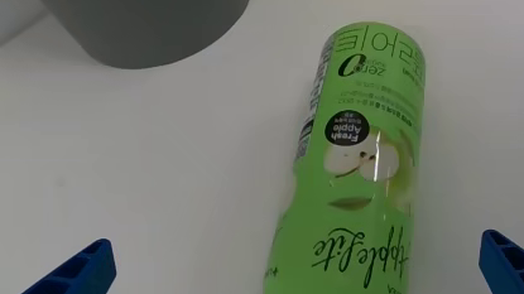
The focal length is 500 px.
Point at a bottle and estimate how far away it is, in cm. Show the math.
Position in the image: (354, 196)
Edges: (279, 221), (410, 248)
Apparent size = √((410 - 279)² + (248 - 221)²) = 134 px
Actual size ≈ 6.0 cm
Distance from the camera = focal length · actual size / apparent size = 500 · 6.0 / 134 = 22.4 cm
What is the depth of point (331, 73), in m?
0.267
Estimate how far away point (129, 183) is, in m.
0.321
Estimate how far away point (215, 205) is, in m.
0.297
